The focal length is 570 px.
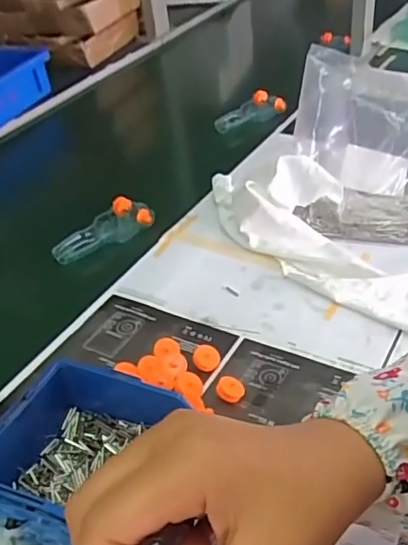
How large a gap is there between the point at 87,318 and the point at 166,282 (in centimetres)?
8.9

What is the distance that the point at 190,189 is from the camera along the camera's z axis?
141.1 centimetres

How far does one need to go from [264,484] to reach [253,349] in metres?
0.32

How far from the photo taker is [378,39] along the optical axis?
1101 mm

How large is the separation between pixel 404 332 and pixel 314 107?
1.276 feet

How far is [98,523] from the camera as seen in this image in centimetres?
18.2

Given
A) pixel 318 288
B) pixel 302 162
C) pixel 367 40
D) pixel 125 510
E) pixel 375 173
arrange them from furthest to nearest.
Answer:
pixel 367 40
pixel 375 173
pixel 302 162
pixel 318 288
pixel 125 510

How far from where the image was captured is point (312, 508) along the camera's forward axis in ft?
0.65

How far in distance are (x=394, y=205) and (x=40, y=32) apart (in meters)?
0.82

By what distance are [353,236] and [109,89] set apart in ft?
2.40

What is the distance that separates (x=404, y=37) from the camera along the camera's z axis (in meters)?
1.10

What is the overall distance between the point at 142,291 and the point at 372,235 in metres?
0.25

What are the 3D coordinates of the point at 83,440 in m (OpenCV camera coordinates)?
(-0.090, 0.127, 0.424)

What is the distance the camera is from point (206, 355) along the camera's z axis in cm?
49.0

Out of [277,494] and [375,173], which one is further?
[375,173]

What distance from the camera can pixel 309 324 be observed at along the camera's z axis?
530 mm

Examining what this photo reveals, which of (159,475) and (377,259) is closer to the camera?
(159,475)

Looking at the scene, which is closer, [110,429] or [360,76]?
[110,429]

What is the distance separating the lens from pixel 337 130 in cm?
73.1

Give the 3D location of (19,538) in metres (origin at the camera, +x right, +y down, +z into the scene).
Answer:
(-0.119, 0.172, 0.358)

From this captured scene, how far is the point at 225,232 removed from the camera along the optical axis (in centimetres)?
66.4

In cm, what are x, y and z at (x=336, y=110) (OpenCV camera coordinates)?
(16.5, -19.2, 72.9)

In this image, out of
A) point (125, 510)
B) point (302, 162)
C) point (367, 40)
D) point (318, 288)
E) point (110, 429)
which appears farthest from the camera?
point (367, 40)
